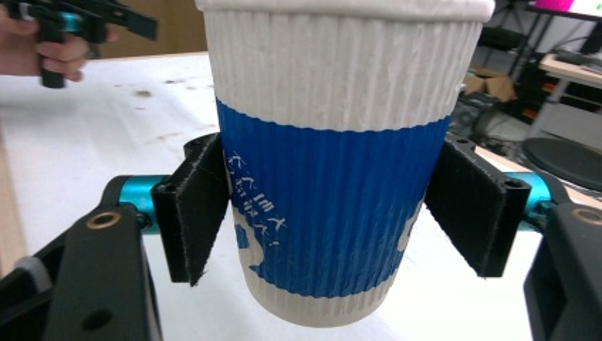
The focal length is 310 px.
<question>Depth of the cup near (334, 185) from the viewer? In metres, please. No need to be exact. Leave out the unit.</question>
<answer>0.07</answer>
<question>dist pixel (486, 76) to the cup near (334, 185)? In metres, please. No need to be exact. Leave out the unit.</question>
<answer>2.91</answer>
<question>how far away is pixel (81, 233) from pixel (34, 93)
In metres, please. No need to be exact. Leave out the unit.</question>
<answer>0.51</answer>
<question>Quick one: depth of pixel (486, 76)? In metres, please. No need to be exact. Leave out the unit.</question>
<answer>2.46</answer>
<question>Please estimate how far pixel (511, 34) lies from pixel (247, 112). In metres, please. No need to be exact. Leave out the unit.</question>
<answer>3.13</answer>
